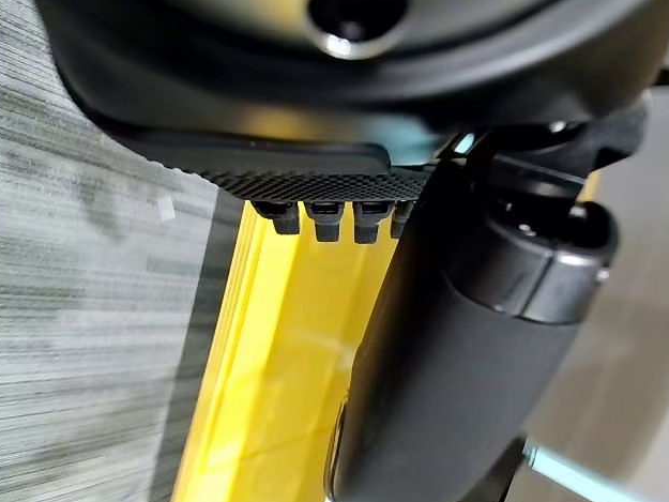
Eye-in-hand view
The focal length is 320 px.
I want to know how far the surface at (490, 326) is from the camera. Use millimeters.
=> It's about 64 mm away.
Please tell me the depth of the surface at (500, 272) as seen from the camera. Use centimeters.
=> I'd say 5.9 cm.
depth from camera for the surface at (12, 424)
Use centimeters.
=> 51.6 cm or so.
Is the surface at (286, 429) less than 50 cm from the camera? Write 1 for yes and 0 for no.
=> 0
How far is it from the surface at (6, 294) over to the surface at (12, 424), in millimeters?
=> roughly 216 mm
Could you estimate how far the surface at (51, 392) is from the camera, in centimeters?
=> The surface at (51, 392) sits about 55.0 cm away.
